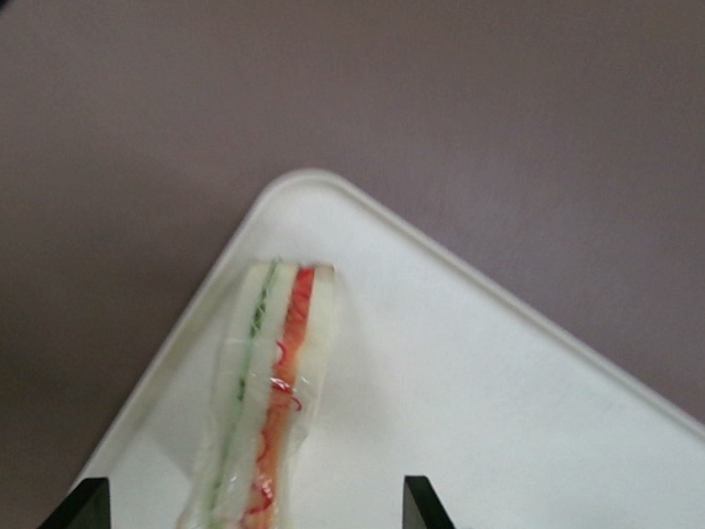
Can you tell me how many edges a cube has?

A cube has twelve edges.

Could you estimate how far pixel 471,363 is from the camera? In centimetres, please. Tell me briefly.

It's 29.2 centimeters away.

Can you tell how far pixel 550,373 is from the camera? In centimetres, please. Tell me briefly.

That's 29.4 centimeters.

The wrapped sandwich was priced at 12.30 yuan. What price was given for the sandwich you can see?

12.30 yuan

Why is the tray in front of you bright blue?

The tray isn't blue; it is white.

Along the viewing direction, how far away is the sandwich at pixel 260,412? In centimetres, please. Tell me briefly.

The camera is 22.3 centimeters from the sandwich at pixel 260,412.

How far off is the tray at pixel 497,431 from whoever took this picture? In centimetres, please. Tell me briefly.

Roughly 29.5 centimeters.

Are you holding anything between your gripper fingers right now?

No, there is nothing held between my gripper fingers.

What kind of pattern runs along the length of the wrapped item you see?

Lengthwise stripes

